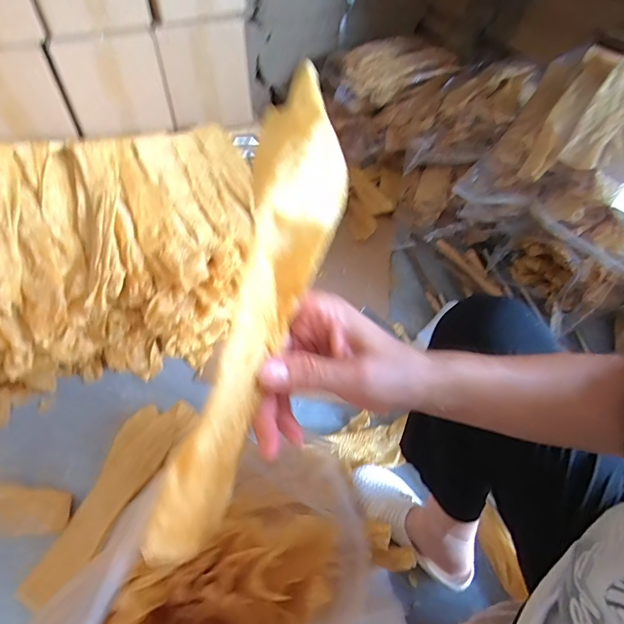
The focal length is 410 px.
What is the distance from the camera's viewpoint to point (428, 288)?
1.097 m

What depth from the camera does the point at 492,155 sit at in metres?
0.953

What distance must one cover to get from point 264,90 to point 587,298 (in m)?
1.241

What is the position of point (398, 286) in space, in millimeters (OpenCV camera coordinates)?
(229, -68, 1094)

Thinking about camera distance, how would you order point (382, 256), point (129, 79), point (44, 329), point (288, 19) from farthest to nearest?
point (288, 19)
point (382, 256)
point (129, 79)
point (44, 329)

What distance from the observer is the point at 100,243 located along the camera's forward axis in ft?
2.471

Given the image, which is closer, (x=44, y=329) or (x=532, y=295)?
(x=44, y=329)

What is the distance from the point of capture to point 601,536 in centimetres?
29.5

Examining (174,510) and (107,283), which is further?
(107,283)

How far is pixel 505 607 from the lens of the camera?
51.9 cm

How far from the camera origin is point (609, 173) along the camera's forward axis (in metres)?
0.816

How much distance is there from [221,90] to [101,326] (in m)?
0.656

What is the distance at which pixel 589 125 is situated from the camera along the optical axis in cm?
78.7

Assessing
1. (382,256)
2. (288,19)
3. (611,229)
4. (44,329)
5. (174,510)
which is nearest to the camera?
(174,510)

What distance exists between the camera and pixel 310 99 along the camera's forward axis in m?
0.166

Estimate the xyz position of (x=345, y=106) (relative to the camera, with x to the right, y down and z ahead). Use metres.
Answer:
(0.109, -0.664, 1.332)

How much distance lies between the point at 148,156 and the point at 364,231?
588mm

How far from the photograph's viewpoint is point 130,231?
0.792m

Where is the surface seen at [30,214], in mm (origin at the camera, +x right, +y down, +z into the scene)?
(-518, -180, 759)

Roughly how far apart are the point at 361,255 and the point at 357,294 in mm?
120

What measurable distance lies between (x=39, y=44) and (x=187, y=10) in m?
0.309

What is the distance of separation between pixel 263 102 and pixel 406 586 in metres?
1.528
